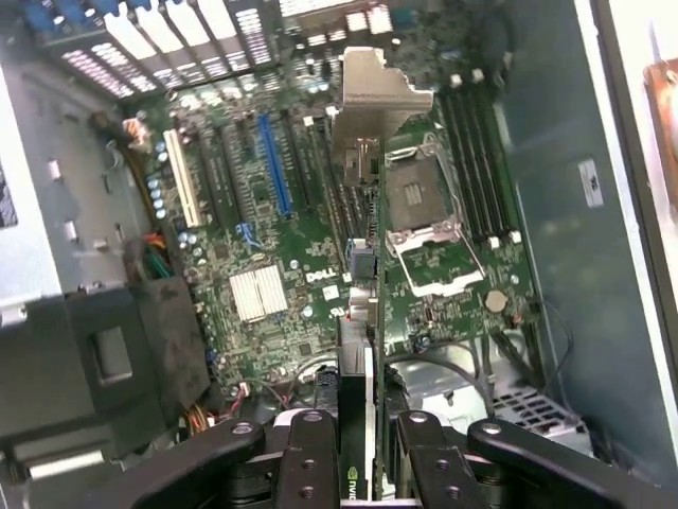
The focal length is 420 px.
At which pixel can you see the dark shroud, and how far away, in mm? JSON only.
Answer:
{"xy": [127, 350], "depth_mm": 254}

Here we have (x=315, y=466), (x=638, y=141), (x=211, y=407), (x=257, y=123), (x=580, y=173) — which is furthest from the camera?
(x=257, y=123)

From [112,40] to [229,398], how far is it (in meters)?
0.298

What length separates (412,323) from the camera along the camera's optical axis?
38.5 centimetres

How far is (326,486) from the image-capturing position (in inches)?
2.97

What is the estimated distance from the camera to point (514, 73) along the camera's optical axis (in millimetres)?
340

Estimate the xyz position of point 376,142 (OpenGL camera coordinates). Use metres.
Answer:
(0.013, 0.039, -0.140)

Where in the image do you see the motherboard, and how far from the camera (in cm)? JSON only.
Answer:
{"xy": [265, 291], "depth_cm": 37.3}

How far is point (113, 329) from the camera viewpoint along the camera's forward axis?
25.0cm

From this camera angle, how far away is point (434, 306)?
386mm

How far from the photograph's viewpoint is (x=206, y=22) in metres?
0.287

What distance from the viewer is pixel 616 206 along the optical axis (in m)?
0.247

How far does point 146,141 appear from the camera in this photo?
1.196 ft

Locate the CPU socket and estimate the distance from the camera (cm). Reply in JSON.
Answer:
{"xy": [418, 207], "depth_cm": 38.1}

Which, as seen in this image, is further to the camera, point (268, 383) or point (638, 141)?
point (268, 383)

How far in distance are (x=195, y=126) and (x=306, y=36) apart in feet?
0.415

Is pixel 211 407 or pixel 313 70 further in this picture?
pixel 313 70

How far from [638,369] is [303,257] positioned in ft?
0.861

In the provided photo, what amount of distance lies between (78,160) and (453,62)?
321 millimetres

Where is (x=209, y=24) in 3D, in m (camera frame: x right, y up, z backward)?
(-0.090, 0.164, -0.290)
